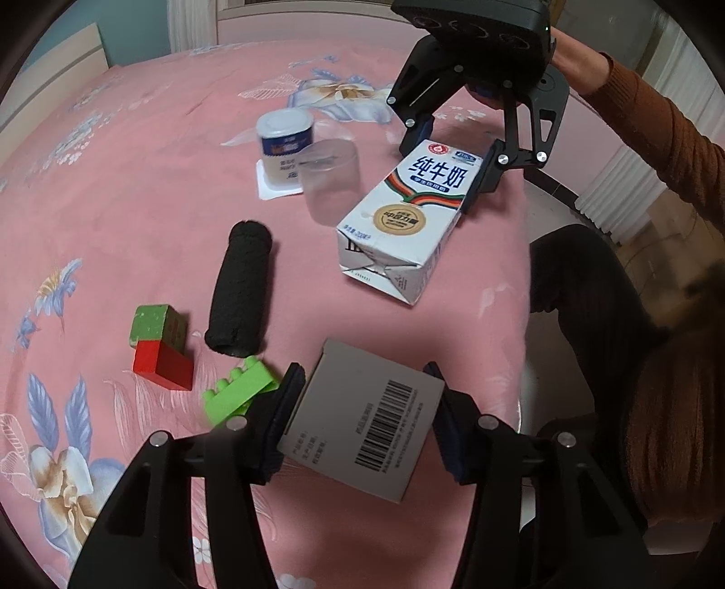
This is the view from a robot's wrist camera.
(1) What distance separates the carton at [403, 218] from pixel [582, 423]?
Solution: ~82.3 centimeters
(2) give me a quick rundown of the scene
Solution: Two black grippers are working over a pink covered surface, the near one holding a plain box with a barcode and the far one at a milk carton. Small blocks, a black roll, a clear cup and a white tub with a blue label are also on the surface. A person in a brown sleeve is on the right, with their hand at the far gripper.
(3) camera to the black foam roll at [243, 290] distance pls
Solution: ~14.9 centimeters
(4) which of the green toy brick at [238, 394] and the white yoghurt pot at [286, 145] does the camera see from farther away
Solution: The white yoghurt pot
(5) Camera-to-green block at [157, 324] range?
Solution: ~13.4 centimeters
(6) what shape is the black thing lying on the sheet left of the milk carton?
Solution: It's a cylinder, like a short roll with rounded ends.
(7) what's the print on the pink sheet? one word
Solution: Floral
